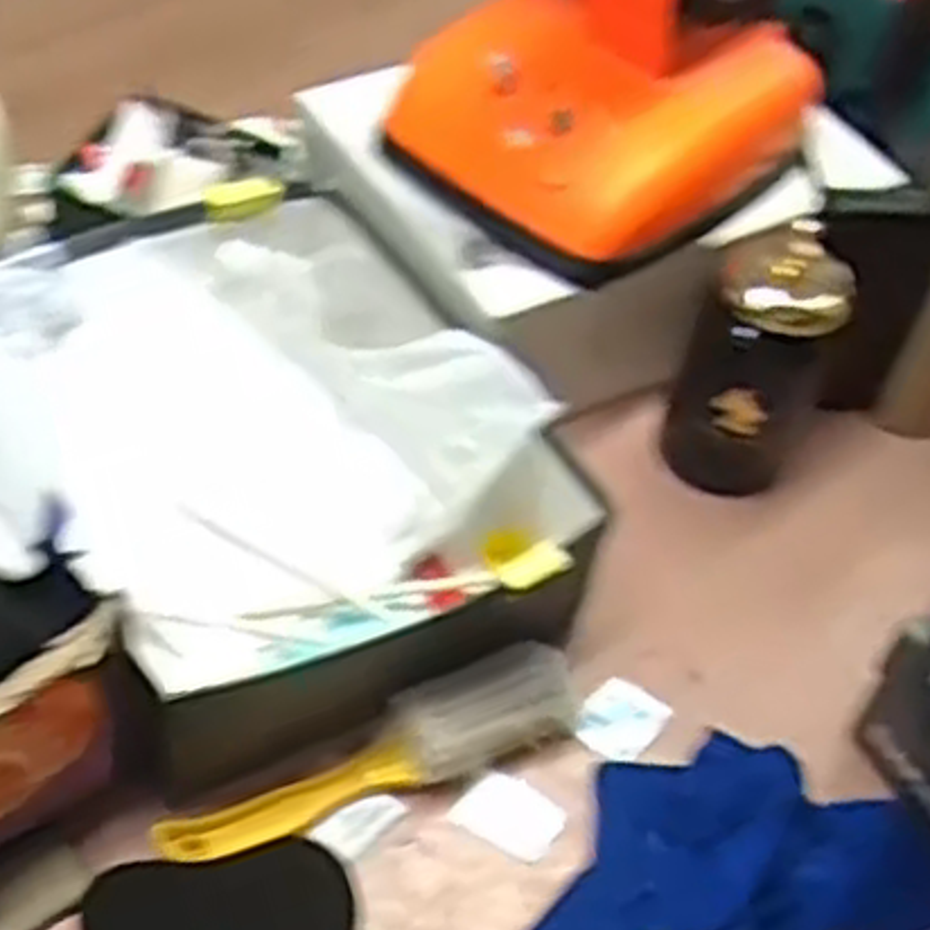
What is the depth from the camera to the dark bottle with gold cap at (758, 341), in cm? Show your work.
Edge pixels: (814, 219), (702, 492)
Real span parallel to the image plane ≈ 16.4 cm
Span in pixels = √((814 − 702)² + (492 − 219)²) = 295 px
Focal length ≈ 1530 px
Depth = focal length × real span ÷ span in pixels = 1530 × 16.4 ÷ 295 = 85.1 cm
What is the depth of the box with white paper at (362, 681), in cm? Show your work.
Edge pixels: (304, 188), (301, 760)
Real span parallel to the image plane ≈ 31.4 cm
Span in pixels = √((304 − 301)² + (760 − 188)²) = 572 px
Depth = focal length × real span ÷ span in pixels = 1530 × 31.4 ÷ 572 = 84.0 cm
